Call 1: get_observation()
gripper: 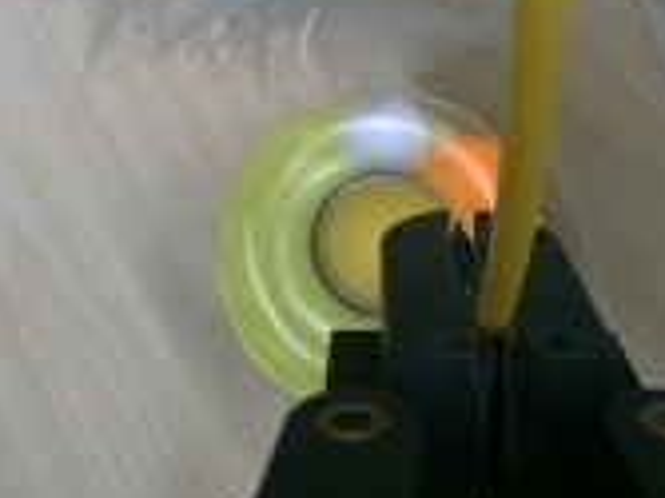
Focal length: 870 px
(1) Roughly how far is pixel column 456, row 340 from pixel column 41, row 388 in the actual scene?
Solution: approx 22.8 cm
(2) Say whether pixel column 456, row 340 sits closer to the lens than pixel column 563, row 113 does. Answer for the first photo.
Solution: Yes
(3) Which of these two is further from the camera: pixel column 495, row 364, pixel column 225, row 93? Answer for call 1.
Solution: Pixel column 225, row 93.
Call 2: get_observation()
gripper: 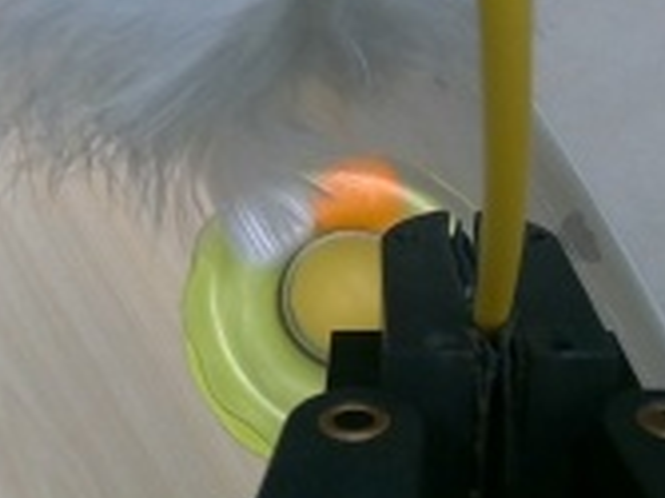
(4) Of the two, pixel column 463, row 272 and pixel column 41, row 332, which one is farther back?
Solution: Pixel column 41, row 332, it's more distant.
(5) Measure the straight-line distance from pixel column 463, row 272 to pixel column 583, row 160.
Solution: roughly 39.6 cm
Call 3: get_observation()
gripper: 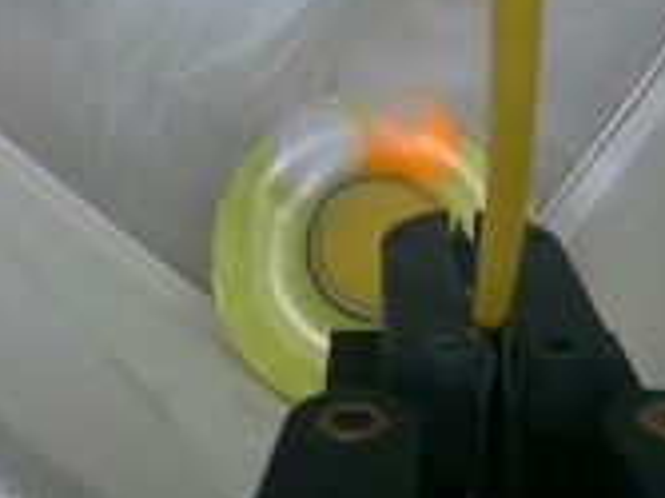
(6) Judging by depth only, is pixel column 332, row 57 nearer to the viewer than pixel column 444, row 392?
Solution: No
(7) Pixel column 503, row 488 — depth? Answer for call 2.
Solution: That's 8.3 cm.
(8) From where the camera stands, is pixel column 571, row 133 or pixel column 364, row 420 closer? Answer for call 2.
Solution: Should be pixel column 364, row 420.
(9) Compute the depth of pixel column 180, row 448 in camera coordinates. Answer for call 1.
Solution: Approximately 28.6 cm.
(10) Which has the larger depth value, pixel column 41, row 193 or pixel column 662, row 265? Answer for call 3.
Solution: Pixel column 41, row 193 is the more distant one.
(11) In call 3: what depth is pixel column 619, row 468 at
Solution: Depth: 6.7 cm.
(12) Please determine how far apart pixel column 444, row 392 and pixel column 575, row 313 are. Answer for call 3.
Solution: Somewhere around 1.6 cm.
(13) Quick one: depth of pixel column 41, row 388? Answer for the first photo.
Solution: Maybe 28.4 cm.
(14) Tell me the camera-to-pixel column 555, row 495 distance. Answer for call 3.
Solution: 8.0 cm from the camera.
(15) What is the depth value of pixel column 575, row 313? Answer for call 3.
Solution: Its depth is about 8.6 cm.
